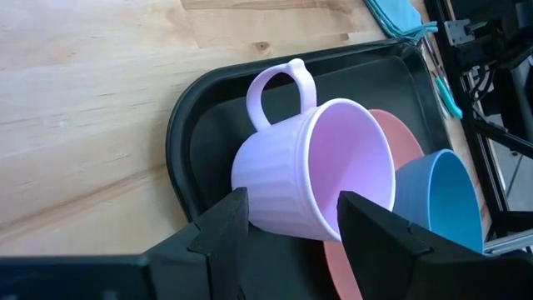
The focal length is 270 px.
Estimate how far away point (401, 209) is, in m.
0.249
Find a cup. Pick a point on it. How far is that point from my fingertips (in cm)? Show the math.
Where the fingertips would meet: at (293, 200), depth: about 11.0 cm
Cup: at (291, 174), depth: about 14.0 cm
Ahead = object depth - fingertip depth = 14.0 - 11.0 = 3.0 cm
Right of the fingertips: about 0.2 cm
Down from the fingertips: about -0.8 cm
Distance = sqrt(ahead^2 + right^2 + down^2) = sqrt(3.0^2 + 0.2^2 + (-0.8)^2) = 3.1 cm
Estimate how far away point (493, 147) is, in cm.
59.7
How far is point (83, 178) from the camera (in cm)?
15.1
